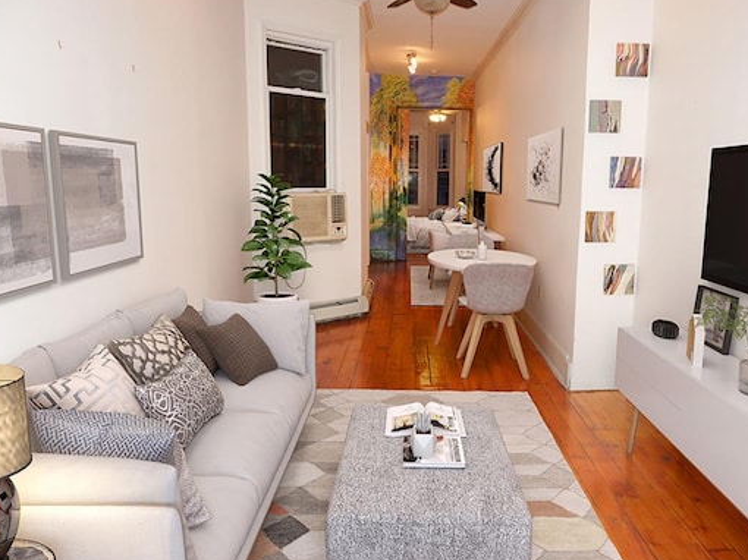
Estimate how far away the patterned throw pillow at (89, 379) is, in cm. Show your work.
Endpoints: (26, 388), (136, 396)
Real size ~ 35.1 cm
Size in pixels = sqrt((136 - 26)**2 + (396 - 388)**2) = 110 px
Focal length ~ 630 px
Distance from the camera = focal length * real size / size in pixels = 630 * 35.1 / 110 = 201.0 cm
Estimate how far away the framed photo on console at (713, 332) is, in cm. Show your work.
Endpoints: (719, 289), (709, 347)
Real size ~ 26.9 cm
Size in pixels = sqrt((719 - 709)**2 + (347 - 289)**2) = 59 px
Distance from the camera = focal length * real size / size in pixels = 630 * 26.9 / 59 = 287.2 cm
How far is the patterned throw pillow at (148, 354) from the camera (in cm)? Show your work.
Endpoints: (122, 366), (183, 336)
Real size ~ 27.0 cm
Size in pixels = sqrt((183 - 122)**2 + (366 - 336)**2) = 68 px
Distance from the camera = focal length * real size / size in pixels = 630 * 27.0 / 68 = 250.1 cm
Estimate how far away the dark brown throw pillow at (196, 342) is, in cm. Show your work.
Endpoints: (180, 314), (218, 369)
Real size ~ 31.8 cm
Size in pixels = sqrt((218 - 180)**2 + (369 - 314)**2) = 67 px
Distance from the camera = focal length * real size / size in pixels = 630 * 31.8 / 67 = 299.0 cm
